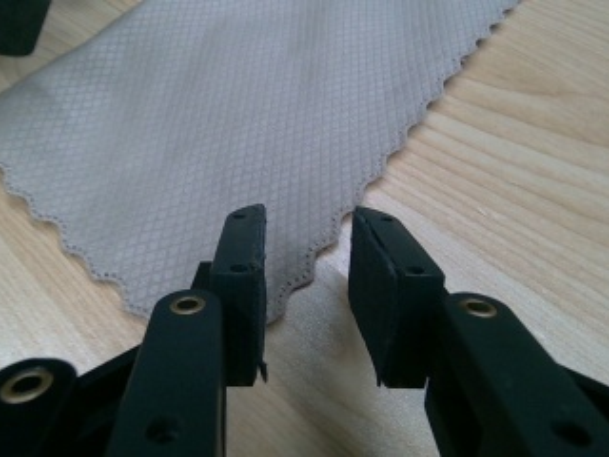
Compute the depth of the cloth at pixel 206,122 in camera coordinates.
About 14.3 centimetres
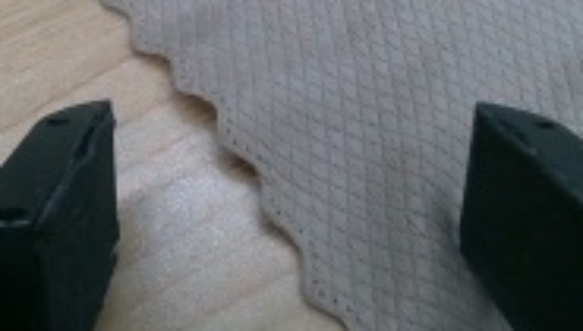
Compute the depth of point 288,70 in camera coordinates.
About 12.3 centimetres
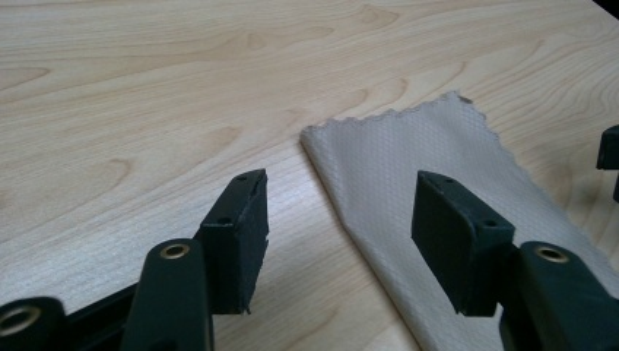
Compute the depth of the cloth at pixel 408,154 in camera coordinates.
About 17.4 centimetres
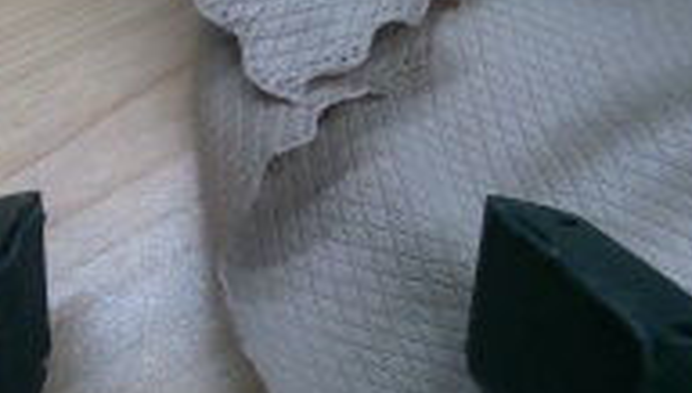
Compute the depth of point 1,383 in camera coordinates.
About 7.0 centimetres
